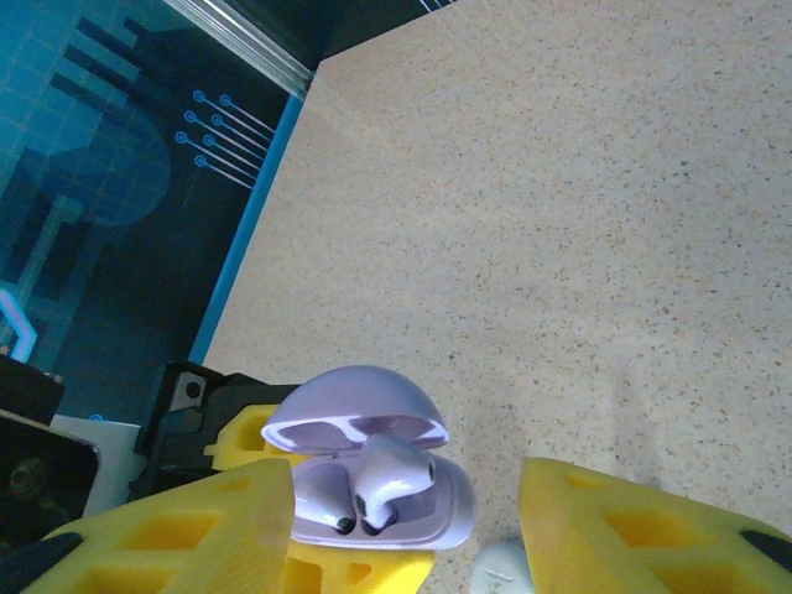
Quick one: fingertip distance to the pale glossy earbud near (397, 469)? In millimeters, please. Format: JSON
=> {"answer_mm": 9}
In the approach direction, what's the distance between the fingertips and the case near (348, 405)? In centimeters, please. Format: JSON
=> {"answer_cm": 1.9}
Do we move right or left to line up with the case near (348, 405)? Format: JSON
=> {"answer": "left"}
